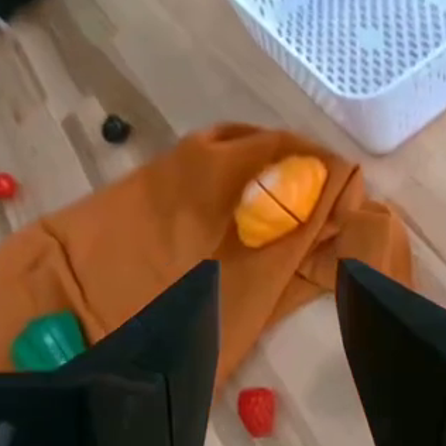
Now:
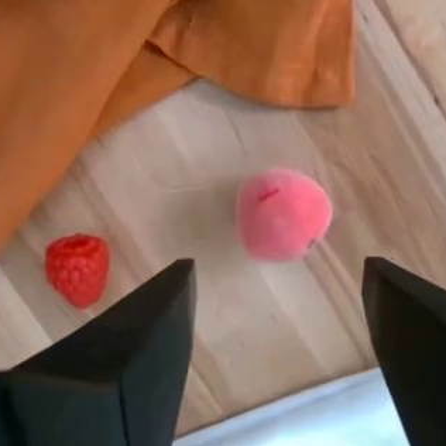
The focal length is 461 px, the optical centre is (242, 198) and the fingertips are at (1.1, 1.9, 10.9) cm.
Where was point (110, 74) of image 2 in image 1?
[277, 289]
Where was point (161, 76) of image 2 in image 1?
[305, 291]
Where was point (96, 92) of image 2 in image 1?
[270, 299]
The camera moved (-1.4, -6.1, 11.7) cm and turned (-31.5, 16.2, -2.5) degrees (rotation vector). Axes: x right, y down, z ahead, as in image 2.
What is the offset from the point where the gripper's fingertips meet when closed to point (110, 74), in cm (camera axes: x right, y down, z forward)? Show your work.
Match in image 1: (277, 289)
Lens distortion: small
With the camera's turn undone = (277, 289) rotated by (31.5, -16.2, 2.5) degrees = (142, 23)
Shift in y = 23 - 74 = -51 px
Pixels from centre = 23 - 198 = -175 px
Depth = (focal length × move down - pixels from centre × move ahead) / shift = (461 × (-6.1) - (-175) × 11.7) / (-51) = (-2812.1 - (-2047.5)) / (-51) = -764.6 / (-51) = 15.0 cm
Right of the camera = (x - centre x) × depth / focal length = (110 - 242) × 15.0 / 461 = -4.3 cm
Down from the camera = (y - centre y) × depth / focal length = (74 - 198) × 15.0 / 461 = -4.0 cm
Offset = (right, down, depth) - fingertips = (-4.3, -4.0, 15.0) - (1.1, 1.9, 10.9) = (-5.4, -5.9, 4.1) cm
Would closing now pinch that exact spot? no
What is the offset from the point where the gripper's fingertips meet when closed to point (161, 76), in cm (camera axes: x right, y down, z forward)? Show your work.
Match in image 1: (305, 291)
Lens distortion: small
With the camera's turn undone = (305, 291) rotated by (31.5, -16.2, 2.5) degrees = (172, 27)
Shift in y = 27 - 76 = -49 px
Pixels from centre = 27 - 198 = -171 px
Depth = (focal length × move down - pixels from centre × move ahead) / shift = (461 × (-6.1) - (-171) × 11.7) / (-49) = (-2812.1 - (-2000.7)) / (-49) = -811.4 / (-49) = 16.6 cm
Right of the camera = (x - centre x) × depth / focal length = (161 - 242) × 16.6 / 461 = -2.9 cm
Down from the camera = (y - centre y) × depth / focal length = (76 - 198) × 16.6 / 461 = -4.4 cm
Offset = (right, down, depth) - fingertips = (-2.9, -4.4, 16.6) - (1.1, 1.9, 10.9) = (-4.0, -6.3, 5.7) cm
Would closing now pinch that exact spot? no
